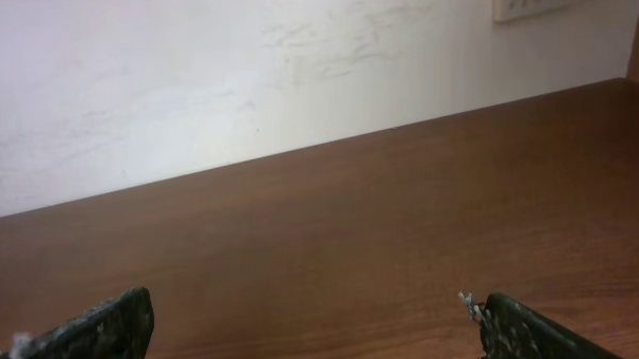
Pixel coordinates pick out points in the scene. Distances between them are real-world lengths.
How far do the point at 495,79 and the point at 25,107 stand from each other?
2.631ft

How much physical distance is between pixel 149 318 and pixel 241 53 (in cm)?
52.3

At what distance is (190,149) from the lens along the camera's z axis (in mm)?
623

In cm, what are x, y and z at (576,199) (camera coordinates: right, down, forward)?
(27.2, 2.1, 35.9)

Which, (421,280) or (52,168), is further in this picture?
(52,168)

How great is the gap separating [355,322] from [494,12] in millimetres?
526

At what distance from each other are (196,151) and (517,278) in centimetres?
53.4

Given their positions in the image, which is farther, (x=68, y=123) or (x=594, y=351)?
(x=68, y=123)

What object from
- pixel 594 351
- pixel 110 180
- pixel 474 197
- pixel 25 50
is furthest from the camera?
pixel 110 180

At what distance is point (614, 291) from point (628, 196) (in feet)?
0.46

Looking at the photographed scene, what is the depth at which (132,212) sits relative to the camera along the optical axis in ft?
1.82

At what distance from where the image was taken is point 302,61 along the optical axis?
563mm

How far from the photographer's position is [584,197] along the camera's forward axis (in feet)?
1.18

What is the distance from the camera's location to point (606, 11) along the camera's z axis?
555mm

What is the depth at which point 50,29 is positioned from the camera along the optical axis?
518 mm

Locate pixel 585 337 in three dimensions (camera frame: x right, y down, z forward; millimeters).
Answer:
(187, 111, 237)

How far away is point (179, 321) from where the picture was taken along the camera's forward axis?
33.1 centimetres

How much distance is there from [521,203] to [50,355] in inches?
16.26

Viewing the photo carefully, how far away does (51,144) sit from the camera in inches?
23.69

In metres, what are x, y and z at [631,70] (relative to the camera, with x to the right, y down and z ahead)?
(0.545, -0.191, 0.595)

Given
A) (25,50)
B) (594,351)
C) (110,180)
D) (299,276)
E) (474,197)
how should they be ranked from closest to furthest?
(594,351) → (299,276) → (474,197) → (25,50) → (110,180)

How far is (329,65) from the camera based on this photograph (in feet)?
1.87

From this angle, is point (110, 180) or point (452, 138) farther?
point (110, 180)
